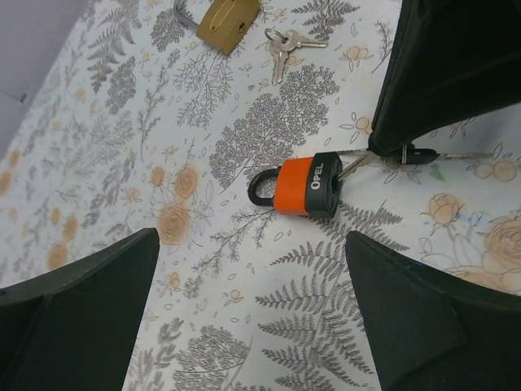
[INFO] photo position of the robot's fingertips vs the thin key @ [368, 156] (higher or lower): Lower.
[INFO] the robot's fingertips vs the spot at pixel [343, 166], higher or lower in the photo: Lower.
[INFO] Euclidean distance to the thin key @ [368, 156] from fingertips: 9.9cm.
